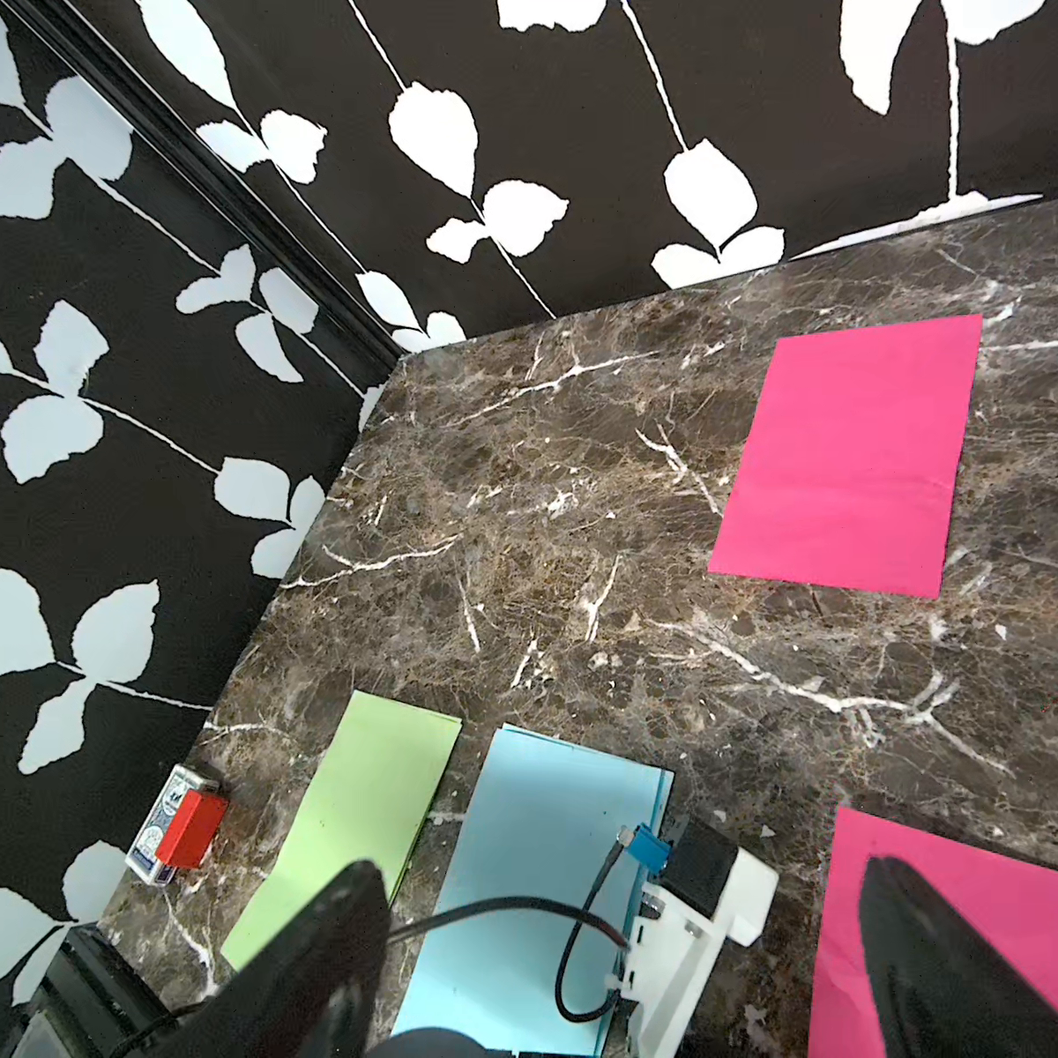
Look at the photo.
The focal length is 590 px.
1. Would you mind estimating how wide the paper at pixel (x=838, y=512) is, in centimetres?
14.6 centimetres.
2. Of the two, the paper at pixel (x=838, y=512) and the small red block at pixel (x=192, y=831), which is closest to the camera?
The paper.
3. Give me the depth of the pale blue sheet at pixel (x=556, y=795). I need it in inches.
16.0 inches.
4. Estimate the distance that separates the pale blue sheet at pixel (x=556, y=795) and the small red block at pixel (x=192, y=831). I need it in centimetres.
38.7 centimetres.
